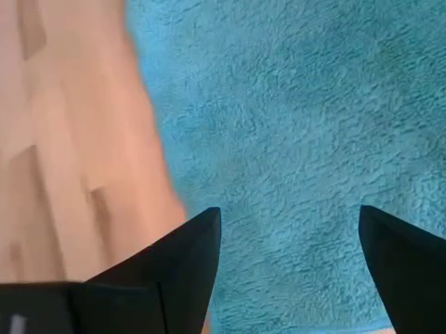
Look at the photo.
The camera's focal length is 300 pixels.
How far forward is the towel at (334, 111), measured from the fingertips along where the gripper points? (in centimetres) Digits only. 6.4
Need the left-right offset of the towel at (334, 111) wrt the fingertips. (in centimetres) 2.6 to the right
